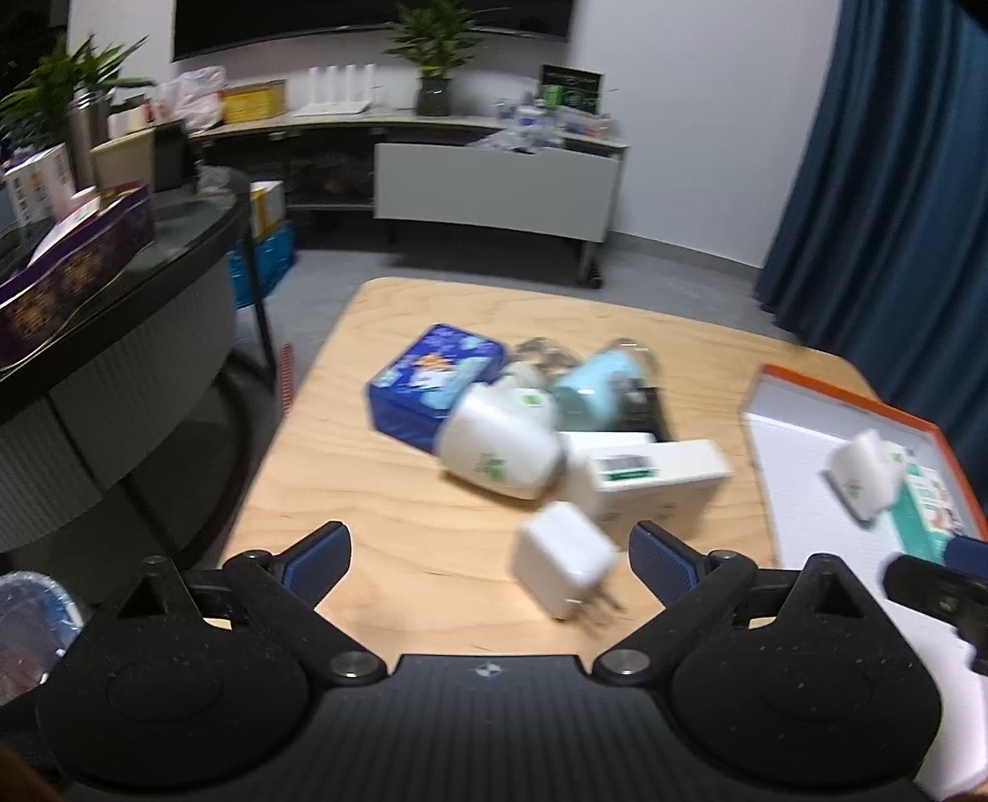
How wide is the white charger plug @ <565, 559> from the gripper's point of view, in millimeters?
43 millimeters
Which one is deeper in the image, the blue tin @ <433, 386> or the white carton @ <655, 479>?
the blue tin
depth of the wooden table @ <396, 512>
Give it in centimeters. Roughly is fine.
23 centimeters
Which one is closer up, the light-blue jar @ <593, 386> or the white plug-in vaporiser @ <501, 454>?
the white plug-in vaporiser
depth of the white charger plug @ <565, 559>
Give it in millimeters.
180 millimeters
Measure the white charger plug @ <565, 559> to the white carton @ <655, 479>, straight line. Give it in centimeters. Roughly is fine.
5 centimeters
